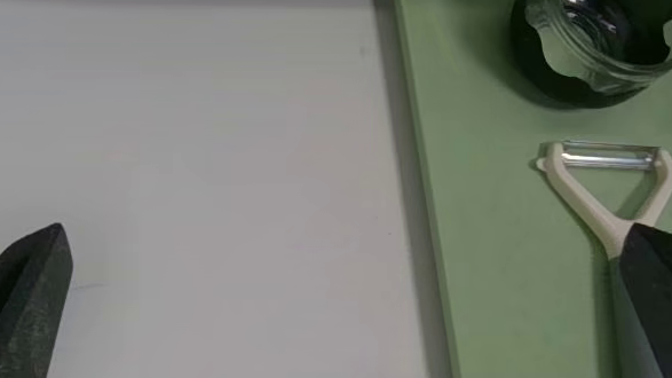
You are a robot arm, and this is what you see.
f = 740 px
[request] what depth is the cup seen at (x=613, y=13) at
[millimeters] No need to be exact.
[reply] 385 millimetres
[request] From where this photo was taken, how far away is the point at (x=401, y=180) in millimeters? No need to be exact.
[reply] 341 millimetres
[request] Estimate the distance between the camera and the point at (x=109, y=47). [millimeters] No need to be exact.
[reply] 324 millimetres
